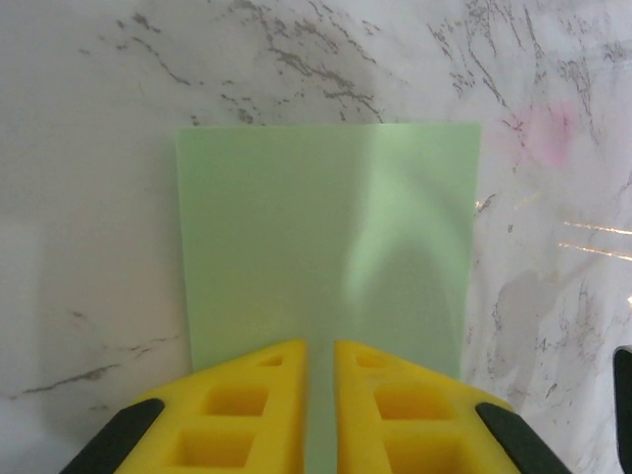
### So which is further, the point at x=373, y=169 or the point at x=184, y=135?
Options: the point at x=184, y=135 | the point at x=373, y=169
the point at x=373, y=169

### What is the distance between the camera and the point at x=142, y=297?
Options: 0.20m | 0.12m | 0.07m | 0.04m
0.07m

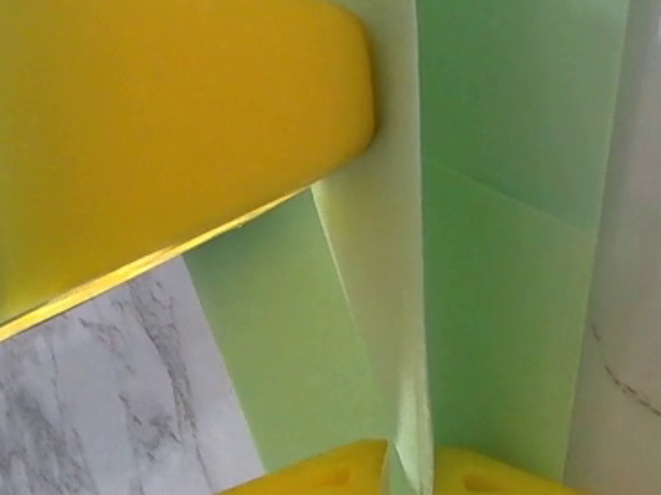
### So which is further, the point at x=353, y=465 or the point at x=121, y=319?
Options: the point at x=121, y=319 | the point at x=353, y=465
the point at x=121, y=319

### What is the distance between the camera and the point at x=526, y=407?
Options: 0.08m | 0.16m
0.08m

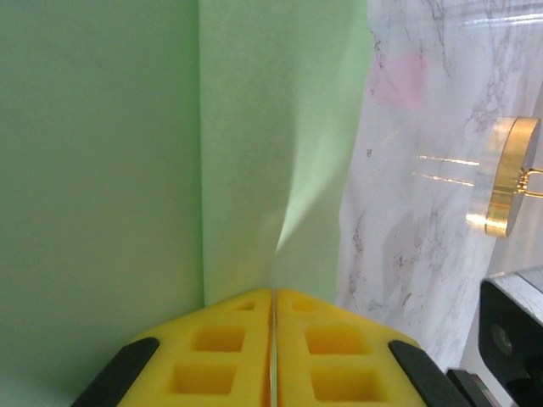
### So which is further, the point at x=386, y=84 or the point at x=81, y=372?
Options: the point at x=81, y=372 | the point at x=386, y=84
the point at x=386, y=84

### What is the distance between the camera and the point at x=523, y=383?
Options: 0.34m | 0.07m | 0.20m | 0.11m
0.11m

